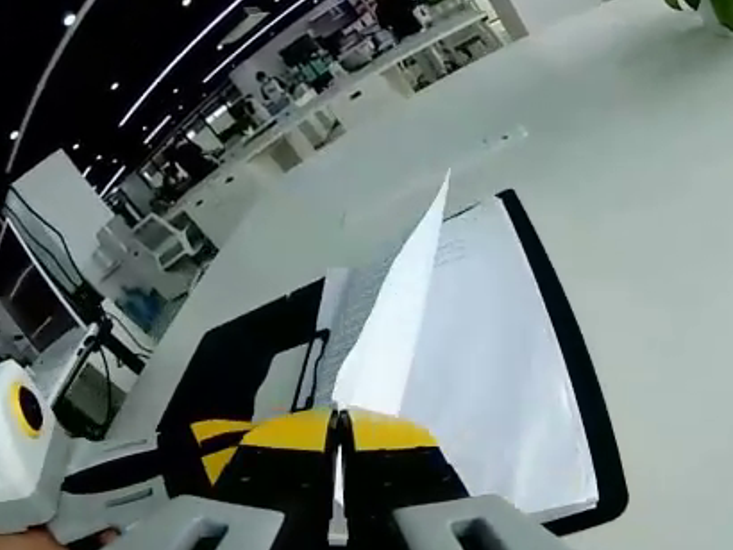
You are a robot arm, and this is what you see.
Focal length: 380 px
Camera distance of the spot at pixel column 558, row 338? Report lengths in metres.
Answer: roughly 0.22 metres
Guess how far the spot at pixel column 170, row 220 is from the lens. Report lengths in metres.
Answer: roughly 3.09 metres
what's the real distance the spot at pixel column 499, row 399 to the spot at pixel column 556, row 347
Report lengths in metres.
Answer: roughly 0.05 metres
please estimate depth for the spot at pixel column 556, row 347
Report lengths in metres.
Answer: roughly 0.21 metres
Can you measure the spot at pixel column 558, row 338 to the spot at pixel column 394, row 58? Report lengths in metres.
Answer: roughly 2.47 metres
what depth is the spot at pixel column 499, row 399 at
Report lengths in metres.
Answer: roughly 0.20 metres
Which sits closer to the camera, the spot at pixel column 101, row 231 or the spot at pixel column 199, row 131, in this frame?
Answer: the spot at pixel column 101, row 231
